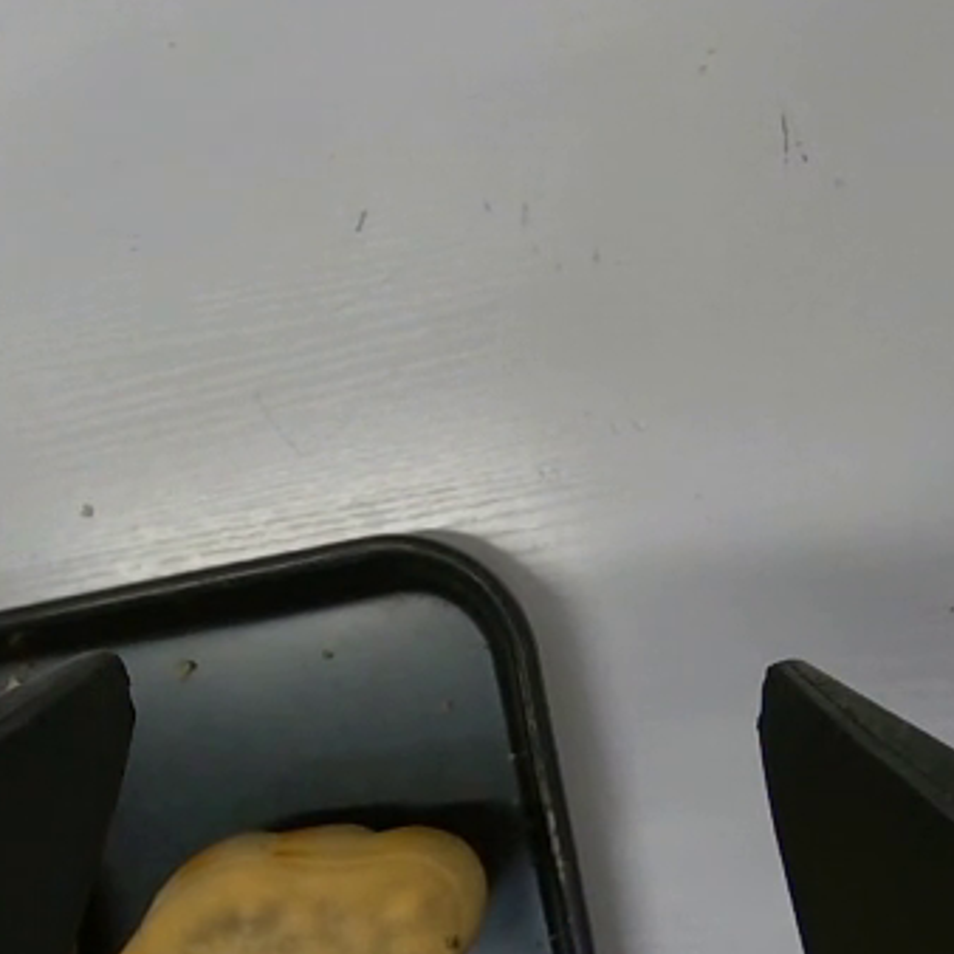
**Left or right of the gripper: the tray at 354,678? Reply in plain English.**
In the photo, the tray at 354,678 is found to the left of the gripper.

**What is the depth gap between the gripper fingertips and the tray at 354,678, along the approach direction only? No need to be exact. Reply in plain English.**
To be level with the tray at 354,678, the gripper must still advance 91 mm.

